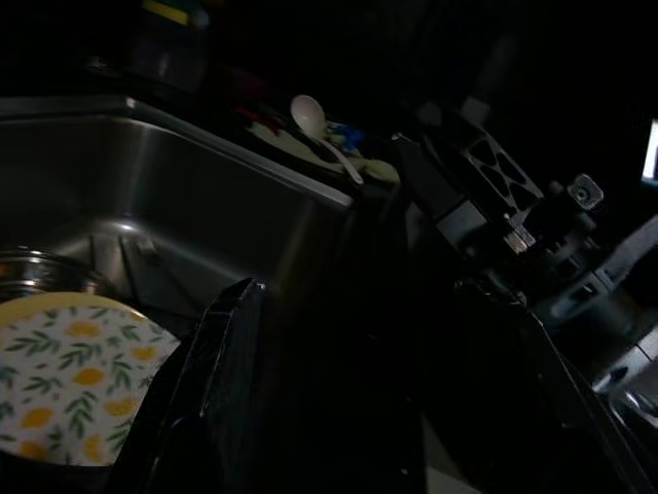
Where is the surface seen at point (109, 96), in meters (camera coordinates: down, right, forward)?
(-0.191, -0.300, 0.568)

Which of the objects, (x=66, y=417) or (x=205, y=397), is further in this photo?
(x=66, y=417)

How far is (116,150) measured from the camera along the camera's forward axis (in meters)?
0.57

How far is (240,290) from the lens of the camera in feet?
0.33

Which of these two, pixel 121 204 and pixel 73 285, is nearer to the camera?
pixel 73 285

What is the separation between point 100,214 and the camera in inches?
23.19

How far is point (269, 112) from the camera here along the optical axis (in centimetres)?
78.2

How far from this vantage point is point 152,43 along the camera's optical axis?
680mm

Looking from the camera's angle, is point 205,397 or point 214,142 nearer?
point 205,397

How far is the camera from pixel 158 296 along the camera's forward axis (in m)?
0.57

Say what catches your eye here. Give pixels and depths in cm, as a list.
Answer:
- plate [72, 371]: 32.0 cm

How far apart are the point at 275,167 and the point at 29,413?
419 millimetres

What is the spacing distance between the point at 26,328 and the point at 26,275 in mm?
115

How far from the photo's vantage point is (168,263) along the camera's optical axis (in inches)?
24.53

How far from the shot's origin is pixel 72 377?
316 millimetres

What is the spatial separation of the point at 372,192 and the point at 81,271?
1.341 ft

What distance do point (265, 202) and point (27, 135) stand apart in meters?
0.29

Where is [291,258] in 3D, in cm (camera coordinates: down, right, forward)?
(3.1, -5.8, 61.9)
